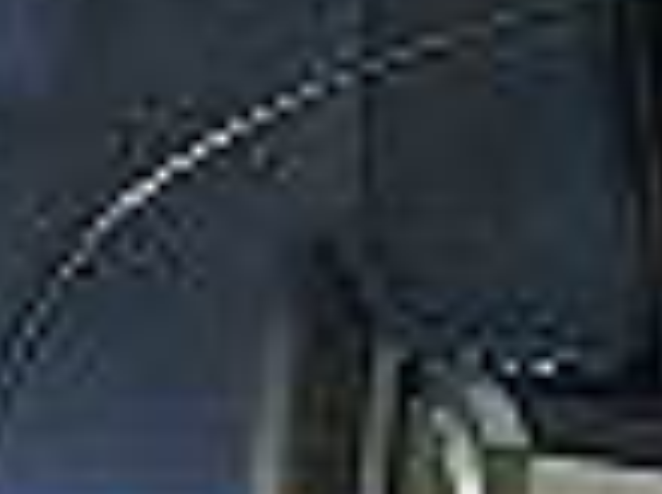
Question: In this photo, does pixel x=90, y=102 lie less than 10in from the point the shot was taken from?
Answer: No

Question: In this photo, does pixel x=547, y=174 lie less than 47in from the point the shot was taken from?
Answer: Yes

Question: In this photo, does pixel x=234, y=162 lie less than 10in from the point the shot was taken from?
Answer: No

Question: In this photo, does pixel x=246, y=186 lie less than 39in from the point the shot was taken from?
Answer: Yes

